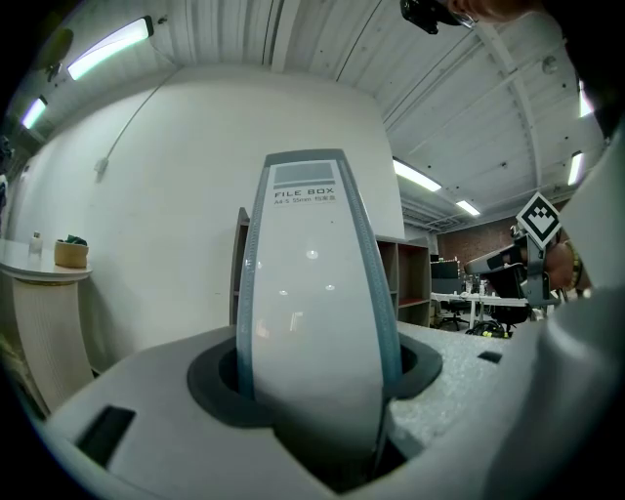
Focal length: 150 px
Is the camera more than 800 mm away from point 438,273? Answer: yes
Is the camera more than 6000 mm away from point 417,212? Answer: no
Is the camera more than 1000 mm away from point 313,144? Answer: no
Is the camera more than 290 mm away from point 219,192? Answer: yes
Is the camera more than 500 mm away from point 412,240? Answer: yes
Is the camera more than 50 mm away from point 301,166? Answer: yes
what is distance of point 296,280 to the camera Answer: 73 mm
